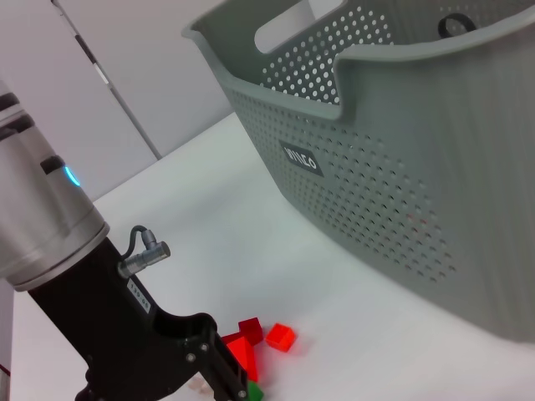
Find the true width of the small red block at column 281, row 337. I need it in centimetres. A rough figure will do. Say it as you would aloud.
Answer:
two centimetres
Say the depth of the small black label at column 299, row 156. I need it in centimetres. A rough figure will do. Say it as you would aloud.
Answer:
thirty-six centimetres
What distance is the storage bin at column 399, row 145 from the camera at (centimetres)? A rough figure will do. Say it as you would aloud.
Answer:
twenty-four centimetres
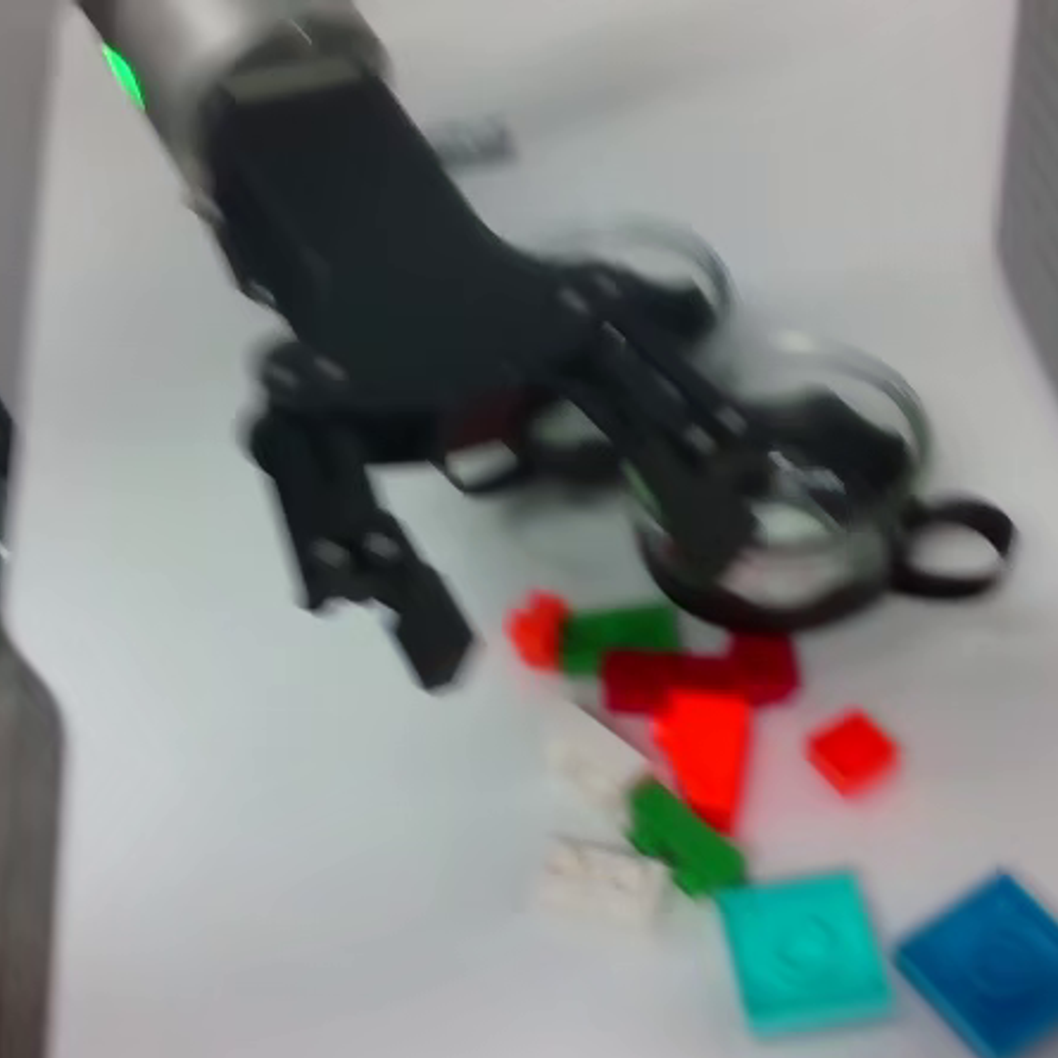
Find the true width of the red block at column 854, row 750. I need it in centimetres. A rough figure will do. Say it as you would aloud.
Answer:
two centimetres
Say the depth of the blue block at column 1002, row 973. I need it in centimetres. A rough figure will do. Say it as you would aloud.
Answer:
thirty-one centimetres
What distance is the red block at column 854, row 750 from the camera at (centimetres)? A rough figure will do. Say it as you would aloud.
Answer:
thirty-five centimetres
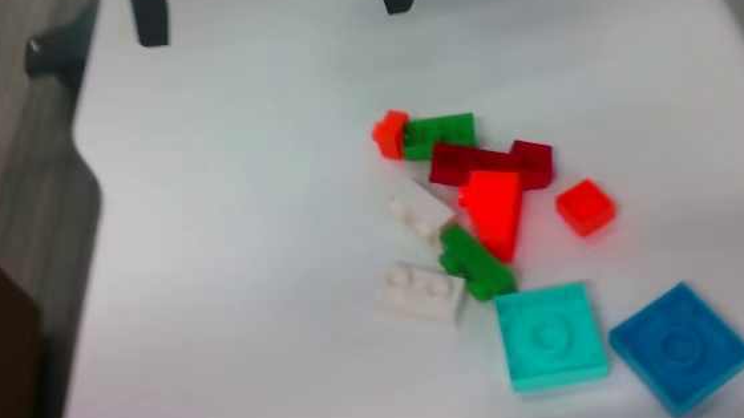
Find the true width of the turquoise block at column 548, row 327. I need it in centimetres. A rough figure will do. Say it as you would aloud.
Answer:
three centimetres
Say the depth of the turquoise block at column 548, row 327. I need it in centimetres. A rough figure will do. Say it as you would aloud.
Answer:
twenty-eight centimetres
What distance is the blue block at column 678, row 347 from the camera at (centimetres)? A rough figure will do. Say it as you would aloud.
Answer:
twenty-six centimetres
